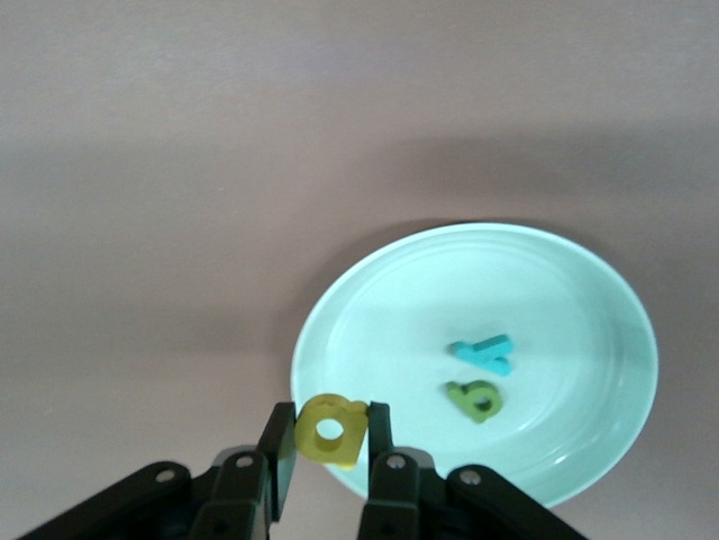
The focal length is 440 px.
In camera coordinates, pixel <73, 407> has a depth of 11.7 inches.
From where the picture was taken, pixel <293, 522> is about 12.7 inches away.
Looking through the camera, pixel <579, 334> is about 9.6 inches away.
The nearer to the camera, of pixel <690, 41> and pixel <93, 222>, is pixel <690, 41>.
From where the picture was taken, pixel <628, 396> is about 9.5 inches away.
The range from the camera to pixel <506, 135> is 8.5 inches.
The distance separating pixel <293, 522> and pixel <579, 334> is roughly 9.6 inches.
